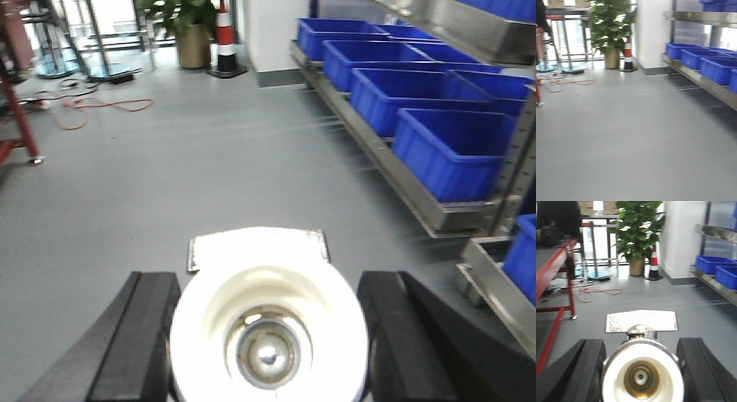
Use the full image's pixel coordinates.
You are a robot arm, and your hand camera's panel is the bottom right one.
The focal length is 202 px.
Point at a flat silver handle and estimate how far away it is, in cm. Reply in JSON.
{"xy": [641, 321], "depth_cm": 26.0}
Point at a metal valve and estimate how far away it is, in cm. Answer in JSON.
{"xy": [642, 378], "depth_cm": 10.6}
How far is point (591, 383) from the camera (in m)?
0.083
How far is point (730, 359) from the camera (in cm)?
166.7
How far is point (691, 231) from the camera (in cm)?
282.6
